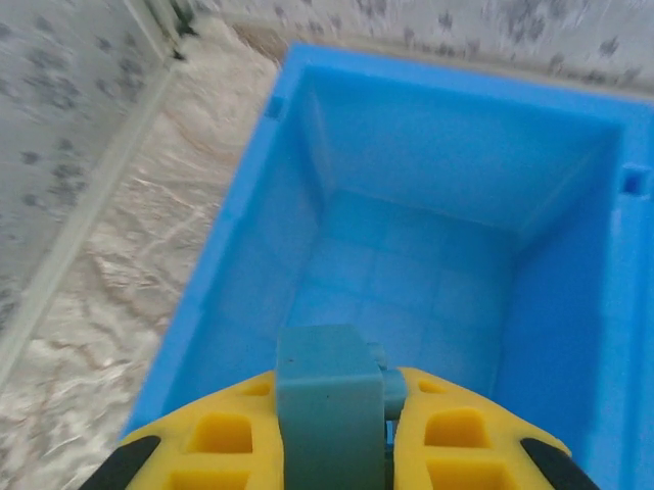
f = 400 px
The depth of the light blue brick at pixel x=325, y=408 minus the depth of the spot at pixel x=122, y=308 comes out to -0.201 m.
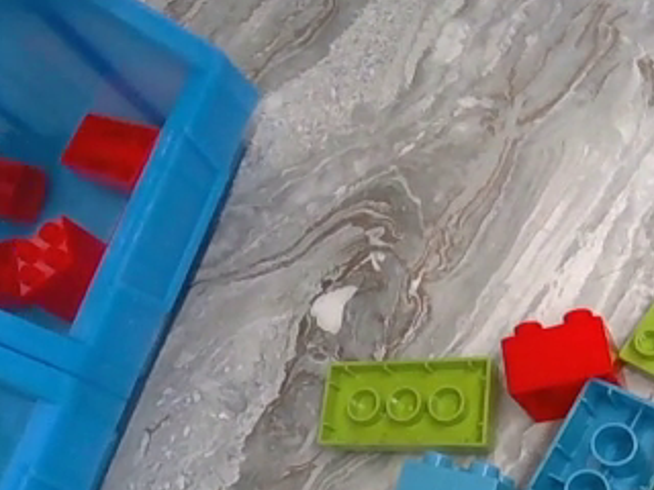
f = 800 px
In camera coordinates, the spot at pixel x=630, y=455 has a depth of 0.229 m.
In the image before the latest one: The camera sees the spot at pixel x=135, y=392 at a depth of 0.246 m.
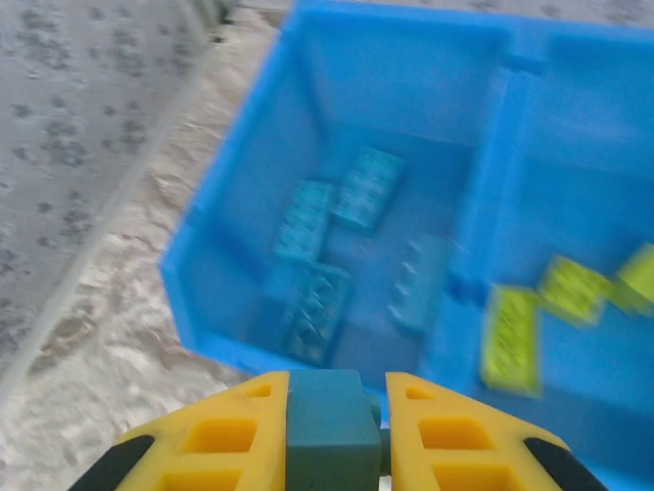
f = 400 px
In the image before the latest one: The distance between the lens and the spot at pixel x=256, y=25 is 0.445 m.
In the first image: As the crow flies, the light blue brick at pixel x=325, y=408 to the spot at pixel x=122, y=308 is 0.245 m.
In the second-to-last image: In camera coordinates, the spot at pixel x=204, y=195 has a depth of 0.357 m.
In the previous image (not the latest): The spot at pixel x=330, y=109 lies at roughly 0.387 m from the camera.
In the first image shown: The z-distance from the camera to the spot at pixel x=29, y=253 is 0.325 m.
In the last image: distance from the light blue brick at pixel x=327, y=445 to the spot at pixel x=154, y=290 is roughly 0.296 m
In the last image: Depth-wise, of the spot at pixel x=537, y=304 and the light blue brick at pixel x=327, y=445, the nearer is the light blue brick at pixel x=327, y=445.
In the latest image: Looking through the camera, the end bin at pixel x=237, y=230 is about 0.254 m away.
